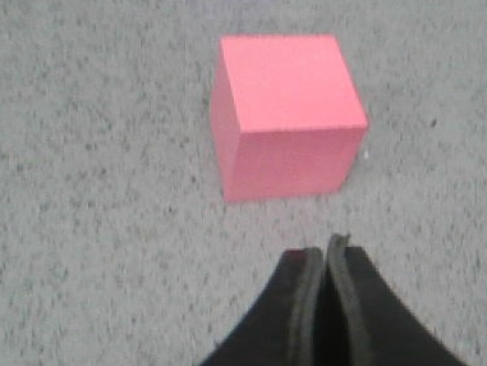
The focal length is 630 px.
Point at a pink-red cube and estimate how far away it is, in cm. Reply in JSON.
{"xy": [288, 118], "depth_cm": 27.7}
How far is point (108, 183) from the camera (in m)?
0.301
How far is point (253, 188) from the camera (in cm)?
30.4
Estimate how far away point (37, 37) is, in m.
0.347
